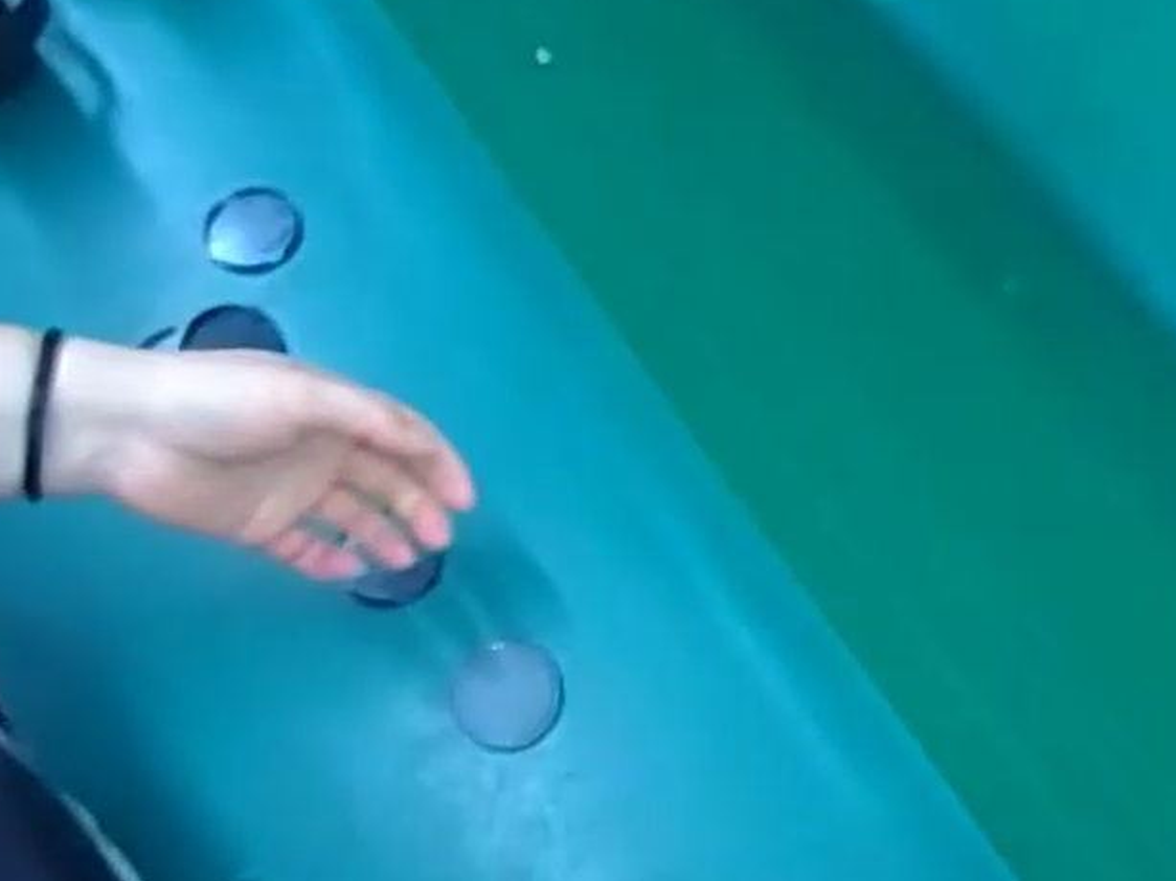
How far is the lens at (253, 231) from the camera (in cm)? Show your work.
Endpoints: (201, 232), (304, 231)
Physical size ≈ 5.6 cm
Apparent size = √((304 − 201)² + (232 − 231)²) = 103 px
Focal length ≈ 1300 px
Distance from the camera = focal length × physical size ÷ apparent size = 1300 × 5.6 ÷ 103 = 70.7 cm
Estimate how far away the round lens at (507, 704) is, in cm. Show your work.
Endpoints: (448, 697), (566, 697)
Physical size ≈ 5.5 cm
Apparent size = 566 − 448 = 118 px
Distance from the camera = focal length × physical size ÷ apparent size = 1300 × 5.5 ÷ 118 = 60.6 cm
